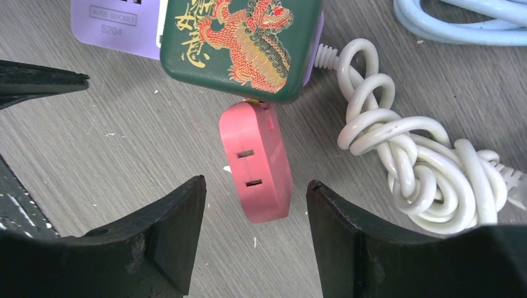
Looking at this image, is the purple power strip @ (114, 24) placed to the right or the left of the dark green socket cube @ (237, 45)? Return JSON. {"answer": "left"}
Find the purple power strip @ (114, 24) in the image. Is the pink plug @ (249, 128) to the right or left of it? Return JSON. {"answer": "right"}
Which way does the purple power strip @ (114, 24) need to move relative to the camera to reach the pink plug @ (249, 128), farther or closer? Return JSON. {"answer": "closer"}
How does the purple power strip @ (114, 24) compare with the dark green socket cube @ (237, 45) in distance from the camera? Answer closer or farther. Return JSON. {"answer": "farther"}
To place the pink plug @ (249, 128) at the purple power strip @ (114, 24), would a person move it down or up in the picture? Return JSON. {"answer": "up"}
